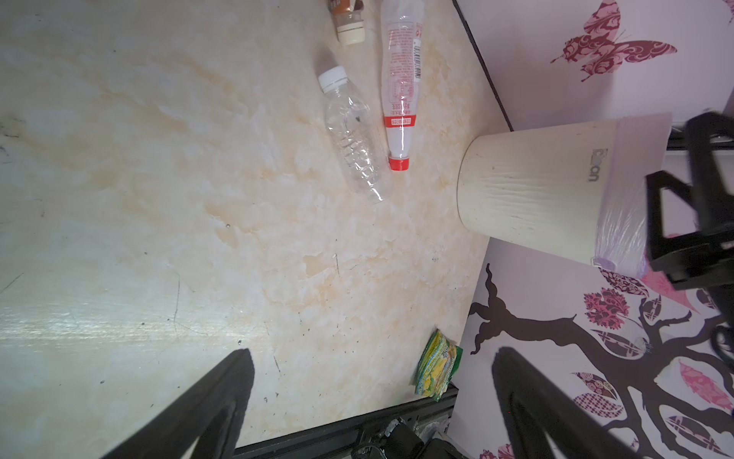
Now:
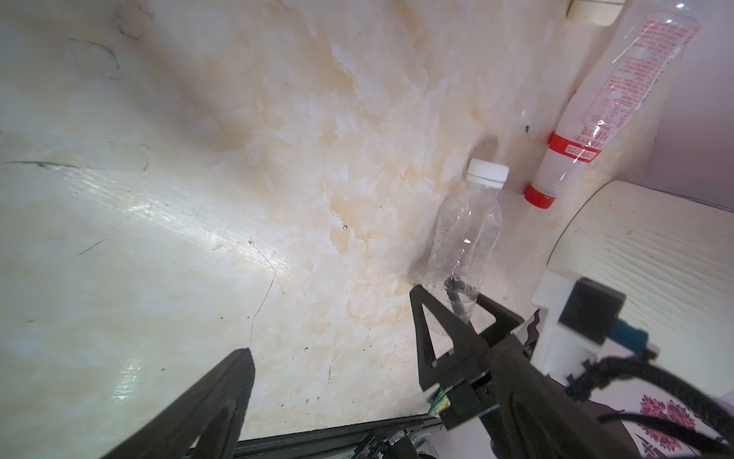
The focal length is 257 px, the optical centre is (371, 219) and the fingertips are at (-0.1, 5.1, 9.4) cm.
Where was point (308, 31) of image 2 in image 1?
[137, 102]
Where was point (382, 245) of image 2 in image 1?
[272, 234]
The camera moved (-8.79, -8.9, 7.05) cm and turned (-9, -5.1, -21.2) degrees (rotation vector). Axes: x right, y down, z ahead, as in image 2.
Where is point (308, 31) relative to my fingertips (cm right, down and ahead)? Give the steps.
Same point in image 1: (137, 102)
Lens distortion: small
With the camera's turn undone = (137, 102) rotated by (9, 5.1, 21.2) degrees = (218, -19)
Shift in x = 218 − 308 = -90 px
Pixels from centre = 218 − 371 = -153 px
Depth = (focal length × move right − pixels from centre × move ahead) ÷ shift = (257 × (-8.79) − (-153) × 7.05) ÷ (-90) = (-2259.03 − (-1078.65)) ÷ (-90) = -1180.38 ÷ (-90) = 13.1 cm
Right of the camera ≈ -3.2 cm
Down from the camera ≈ -8.9 cm
Offset = (right, down, depth) − fingertips = (-3.2, -8.9, 13.1) − (-0.1, 5.1, 9.4) = (-3.1, -14.0, 3.7) cm
Between the fingers? no
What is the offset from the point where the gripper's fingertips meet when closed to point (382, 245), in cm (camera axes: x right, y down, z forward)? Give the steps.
Same point in image 1: (272, 234)
Lens distortion: small
With the camera's turn undone = (272, 234) rotated by (9, 5.1, 21.2) degrees = (304, 162)
Shift in y = 162 − 245 = -83 px
Pixels from centre = 162 − 219 = -57 px
Depth = (focal length × move down − pixels from centre × move ahead) ÷ shift = (257 × (-8.9) − (-57) × 7.05) ÷ (-83) = (-2287.3 − (-401.85)) ÷ (-83) = -1885.45 ÷ (-83) = 22.7 cm
Right of the camera = (x − centre x) × depth ÷ focal length = (382 − 371) × 22.7 ÷ 257 = 1.0 cm
Down from the camera = (y − centre y) × depth ÷ focal length = (245 − 219) × 22.7 ÷ 257 = 2.3 cm
Offset = (right, down, depth) − fingertips = (1.0, 2.3, 22.7) − (-0.1, 5.1, 9.4) = (1.1, -2.8, 13.3) cm
Between the fingers? no
